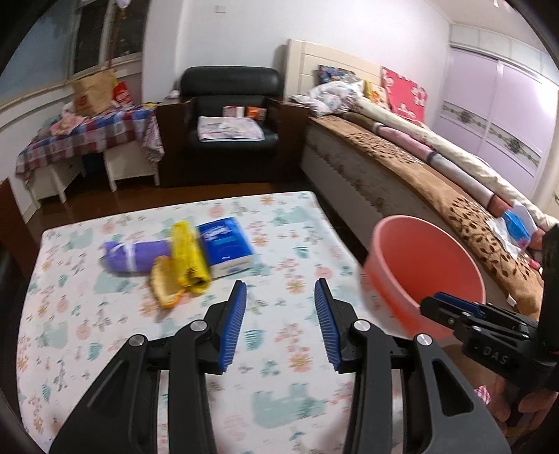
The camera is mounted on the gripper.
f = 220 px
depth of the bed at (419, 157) 78.3 centimeters.
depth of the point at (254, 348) 18.3 centimeters.
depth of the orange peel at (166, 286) 20.9 centimeters.
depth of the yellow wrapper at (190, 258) 22.4 centimeters.
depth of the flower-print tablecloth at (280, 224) 32.9 centimeters.
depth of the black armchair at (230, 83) 132.4 centimeters.
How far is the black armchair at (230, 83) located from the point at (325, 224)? 154.9 centimeters.
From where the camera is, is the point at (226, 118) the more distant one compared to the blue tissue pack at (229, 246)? Yep.
